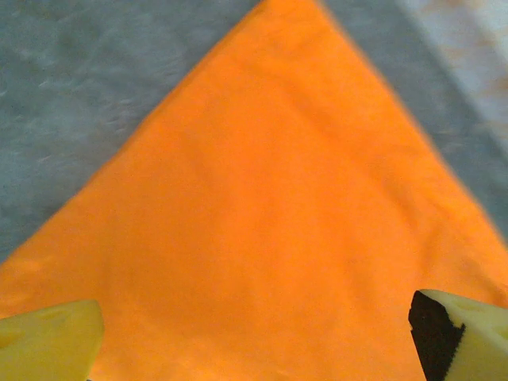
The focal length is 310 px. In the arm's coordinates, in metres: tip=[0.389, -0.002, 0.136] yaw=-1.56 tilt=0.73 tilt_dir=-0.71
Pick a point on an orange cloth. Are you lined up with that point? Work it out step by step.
Orange cloth: pixel (258, 238)
Where the gripper would land if lowered straight down: (161, 260)
Gap right in the picture ≈ 0.069 m
Gap up in the picture ≈ 0.010 m
Picture right, in the arm's axes = (cos(yaw), sin(yaw)) = (cos(-1.56), sin(-1.56)) = (0.011, -1.000)
Picture up, in the arm's axes = (-sin(yaw), cos(yaw)) = (1.000, 0.011)
Move = gap right * picture right + gap up * picture up = 0.069 * (0.011, -1.000) + 0.010 * (1.000, 0.011) = (0.011, -0.069) m
Goal = tip + move = (0.389, -0.002) + (0.011, -0.069) = (0.400, -0.071) m
Length of the move = sqrt(0.011^2 + (-0.069)^2) = 0.070 m
Lined up (within 0.02 m)? 0.070 >= 0.02, so no
